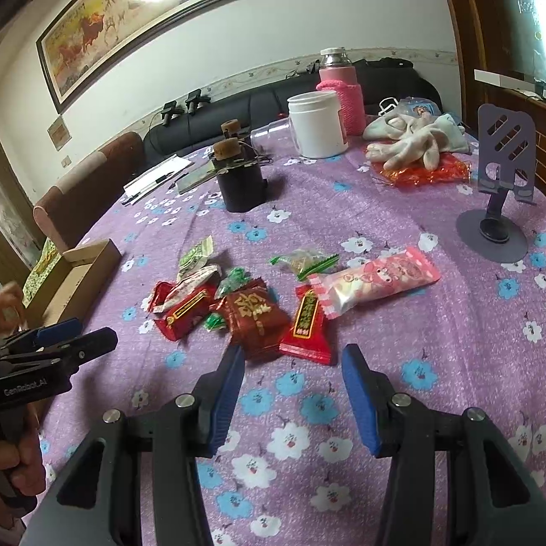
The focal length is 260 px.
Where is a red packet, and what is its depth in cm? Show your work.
Location: (305, 340)
Opposite edges: (303, 358), (318, 301)
Span in pixels = √((318 - 303)² + (358 - 301)²) = 59 px
True span ≈ 3.9 cm
Distance = focal length · true span / span in pixels = 260 · 3.9 / 59 = 17.2 cm
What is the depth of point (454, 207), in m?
0.23
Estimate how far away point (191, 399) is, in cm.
7.6
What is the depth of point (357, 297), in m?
0.17
